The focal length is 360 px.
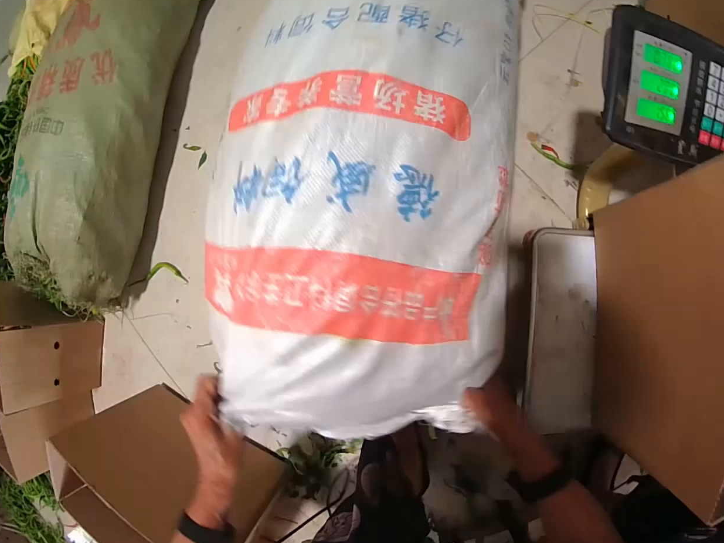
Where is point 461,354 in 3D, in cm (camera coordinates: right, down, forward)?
(11.1, 9.3, 38.8)

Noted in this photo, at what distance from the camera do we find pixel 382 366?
355 mm

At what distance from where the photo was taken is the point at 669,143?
26.6 cm

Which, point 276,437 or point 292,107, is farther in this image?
point 276,437

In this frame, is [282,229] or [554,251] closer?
[282,229]

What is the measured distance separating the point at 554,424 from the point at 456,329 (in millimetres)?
283

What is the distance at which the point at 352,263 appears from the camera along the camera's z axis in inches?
12.70

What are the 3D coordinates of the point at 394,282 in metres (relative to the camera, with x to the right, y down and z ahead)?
(0.031, 0.010, 0.339)

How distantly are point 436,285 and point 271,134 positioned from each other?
0.233 metres

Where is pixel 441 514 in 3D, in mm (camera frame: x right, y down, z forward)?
(155, 497, 605)

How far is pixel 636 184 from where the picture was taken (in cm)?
51.8

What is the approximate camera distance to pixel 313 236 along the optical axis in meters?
0.321

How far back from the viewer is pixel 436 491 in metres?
0.608

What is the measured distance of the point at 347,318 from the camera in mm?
329

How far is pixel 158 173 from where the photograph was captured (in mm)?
692

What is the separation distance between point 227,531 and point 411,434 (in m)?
0.343

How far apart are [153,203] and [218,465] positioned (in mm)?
596

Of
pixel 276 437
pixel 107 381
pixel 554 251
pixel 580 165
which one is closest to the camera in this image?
pixel 554 251

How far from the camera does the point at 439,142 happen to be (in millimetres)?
336

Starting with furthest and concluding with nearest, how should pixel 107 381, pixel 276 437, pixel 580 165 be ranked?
pixel 107 381, pixel 276 437, pixel 580 165

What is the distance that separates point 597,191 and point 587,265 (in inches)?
5.42

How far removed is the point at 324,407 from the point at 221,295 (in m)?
0.175
